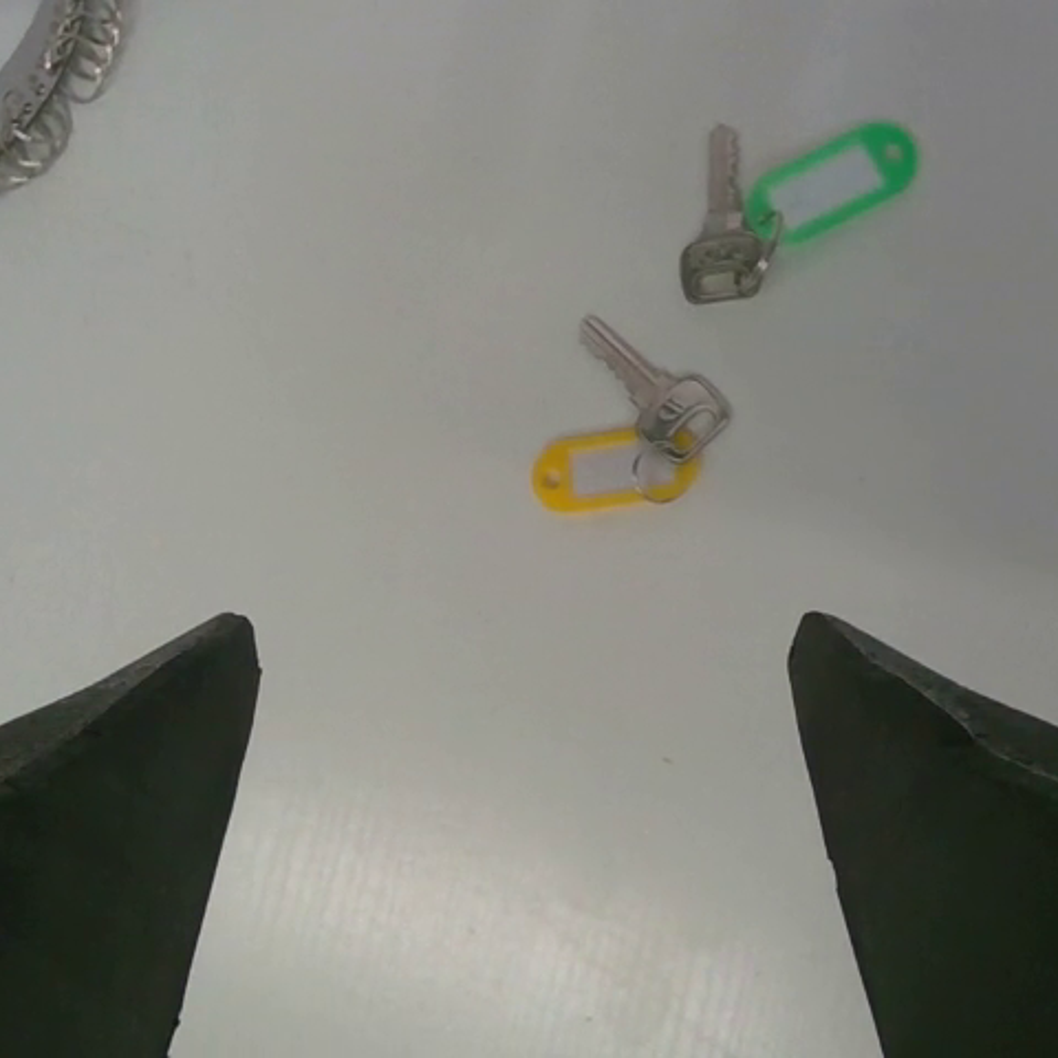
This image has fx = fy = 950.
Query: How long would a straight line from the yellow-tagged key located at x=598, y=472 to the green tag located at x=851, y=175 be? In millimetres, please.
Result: 108 mm.
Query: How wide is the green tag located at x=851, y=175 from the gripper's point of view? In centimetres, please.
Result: 2.2 cm.
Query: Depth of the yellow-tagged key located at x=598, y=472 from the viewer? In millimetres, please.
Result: 277 mm.
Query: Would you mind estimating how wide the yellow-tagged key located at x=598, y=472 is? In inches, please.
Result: 0.9 in.
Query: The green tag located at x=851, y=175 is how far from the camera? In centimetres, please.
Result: 26.2 cm.
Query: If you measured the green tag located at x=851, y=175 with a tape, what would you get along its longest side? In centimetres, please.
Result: 4.9 cm.
